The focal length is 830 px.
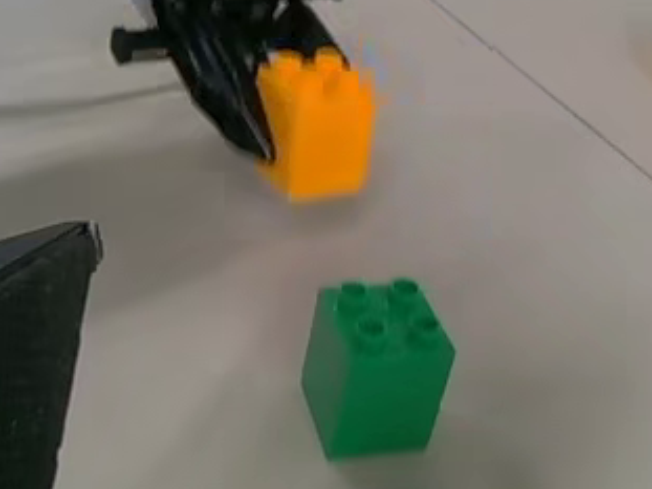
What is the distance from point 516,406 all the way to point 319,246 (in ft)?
0.317

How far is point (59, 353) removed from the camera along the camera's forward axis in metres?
0.090

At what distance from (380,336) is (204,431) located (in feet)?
0.194

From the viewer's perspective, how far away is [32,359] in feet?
0.269

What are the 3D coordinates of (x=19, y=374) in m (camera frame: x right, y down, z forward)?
(-0.029, 0.012, 0.079)

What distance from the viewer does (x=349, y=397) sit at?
23.6 centimetres

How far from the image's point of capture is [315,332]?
0.834ft

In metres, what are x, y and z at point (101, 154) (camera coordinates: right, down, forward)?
(-0.097, -0.039, 0.360)

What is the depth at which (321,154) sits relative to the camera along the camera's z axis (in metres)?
0.310

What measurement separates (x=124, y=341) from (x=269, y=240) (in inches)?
2.89

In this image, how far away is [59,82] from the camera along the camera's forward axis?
1.362ft

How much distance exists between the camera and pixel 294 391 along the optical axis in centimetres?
26.5

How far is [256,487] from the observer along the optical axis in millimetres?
231

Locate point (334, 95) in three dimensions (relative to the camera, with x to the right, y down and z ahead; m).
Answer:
(0.003, -0.055, 0.301)

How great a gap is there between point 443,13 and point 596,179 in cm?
25.6

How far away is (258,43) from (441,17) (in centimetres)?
32.4

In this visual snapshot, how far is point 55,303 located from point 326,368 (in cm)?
16.2

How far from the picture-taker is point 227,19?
0.326 metres
